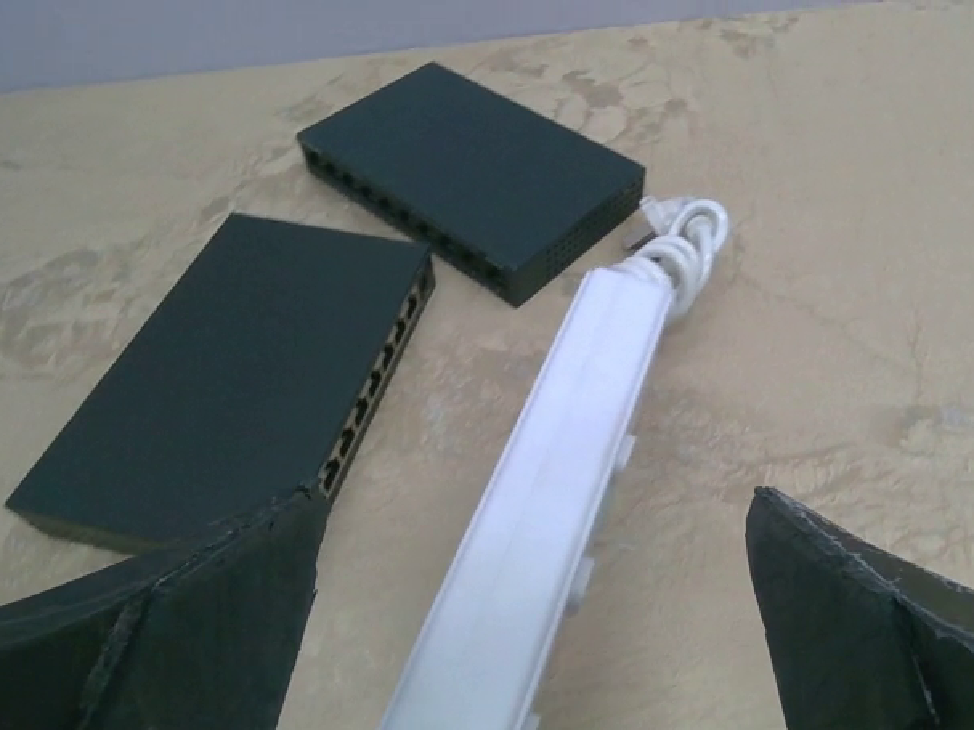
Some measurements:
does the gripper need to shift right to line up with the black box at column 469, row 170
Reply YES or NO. NO
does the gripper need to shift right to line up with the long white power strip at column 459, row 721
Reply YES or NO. NO
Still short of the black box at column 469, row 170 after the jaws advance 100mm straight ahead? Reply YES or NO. YES
